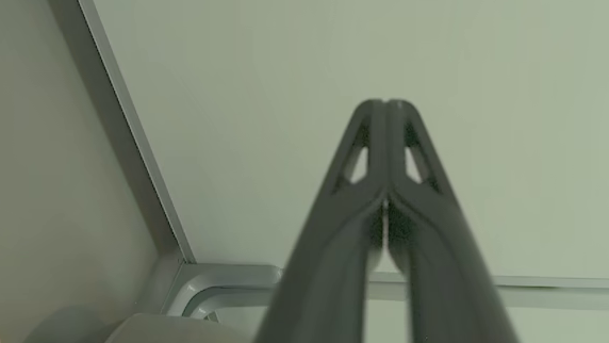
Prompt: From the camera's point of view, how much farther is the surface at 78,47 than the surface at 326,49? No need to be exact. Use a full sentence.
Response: The range offset of the surface at 78,47 beyond the surface at 326,49 is 12 cm.

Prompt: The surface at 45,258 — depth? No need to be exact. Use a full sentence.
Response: The distance between the camera and the surface at 45,258 comes out to 74 cm.

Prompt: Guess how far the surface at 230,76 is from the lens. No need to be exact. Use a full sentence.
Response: In camera coordinates, the surface at 230,76 has a depth of 70 cm.

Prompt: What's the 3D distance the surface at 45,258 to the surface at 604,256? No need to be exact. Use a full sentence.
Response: The distance separating the surface at 45,258 and the surface at 604,256 is roughly 81 cm.

